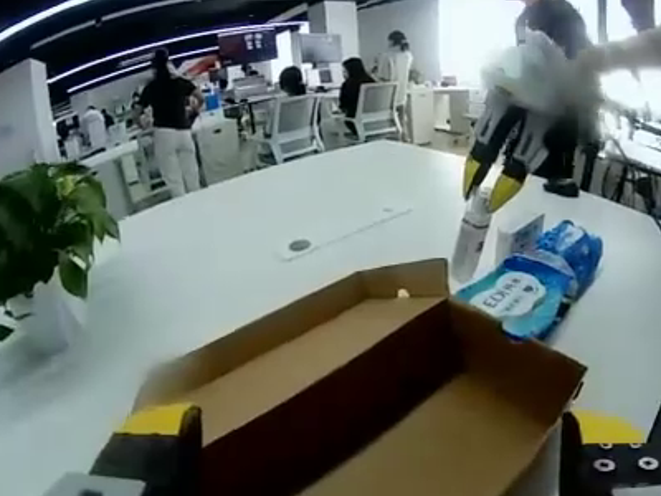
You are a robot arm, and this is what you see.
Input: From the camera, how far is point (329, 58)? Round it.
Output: 347 centimetres
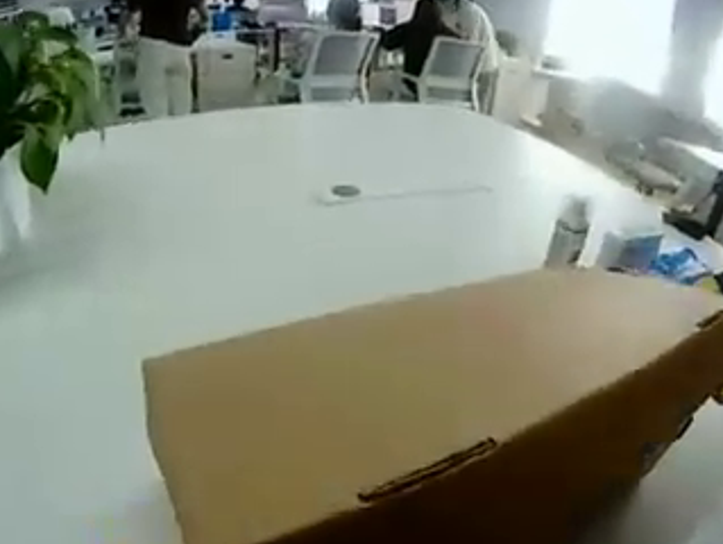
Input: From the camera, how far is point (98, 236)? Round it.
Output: 51 centimetres
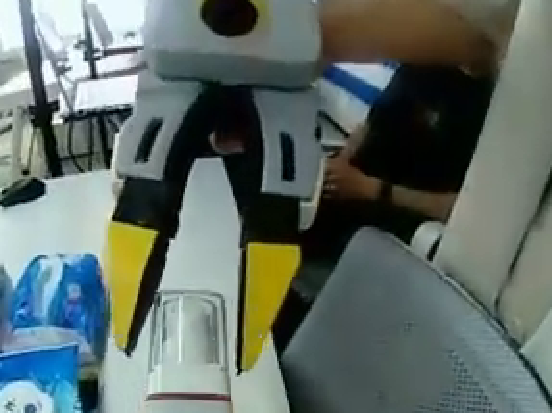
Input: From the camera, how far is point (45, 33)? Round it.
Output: 88 centimetres
